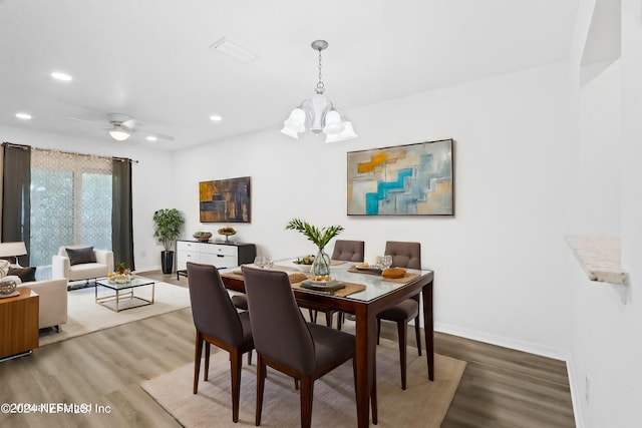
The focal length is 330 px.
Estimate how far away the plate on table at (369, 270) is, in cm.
264.6
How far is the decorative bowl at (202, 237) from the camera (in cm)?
612.3
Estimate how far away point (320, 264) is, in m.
2.297
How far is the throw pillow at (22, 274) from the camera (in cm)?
364.4
